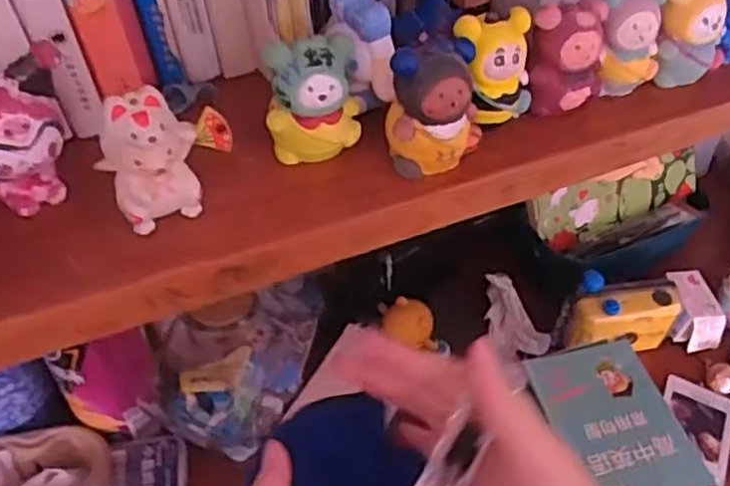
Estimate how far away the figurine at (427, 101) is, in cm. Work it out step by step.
Edges: (432, 41), (432, 175)
True span ≈ 5.7 cm
Span in pixels = 175 - 41 = 134 px
Focal length ≈ 730 px
Distance from the camera = focal length * true span / span in pixels = 730 * 5.7 / 134 = 31.1 cm
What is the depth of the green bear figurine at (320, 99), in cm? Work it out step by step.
Edges: (313, 35), (312, 163)
True span ≈ 5.4 cm
Span in pixels = sqrt((313 - 312)^2 + (163 - 35)^2) = 128 px
Distance from the camera = focal length * true span / span in pixels = 730 * 5.4 / 128 = 30.8 cm
